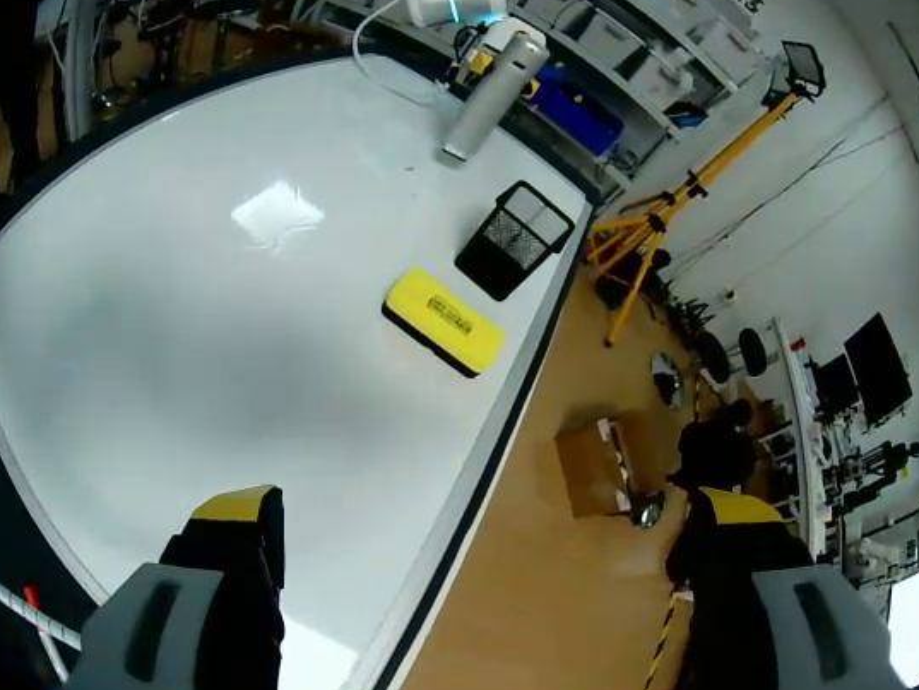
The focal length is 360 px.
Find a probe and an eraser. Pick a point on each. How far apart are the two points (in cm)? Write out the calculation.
Probe: pixel (483, 89), depth ≈ 36.0 cm
Eraser: pixel (444, 321), depth ≈ 31.3 cm
Gap in the image plane ≈ 28.5 cm
Depth gap = 36.0 - 31.3 = 4.7 cm
Straight-line distance = sqrt(gap in the image plane^2 + depth gap^2) = sqrt(28.5^2 + 4.7^2) = 28.9 cm
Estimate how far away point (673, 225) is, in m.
2.229
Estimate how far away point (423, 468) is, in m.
0.267
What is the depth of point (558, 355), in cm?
158.1
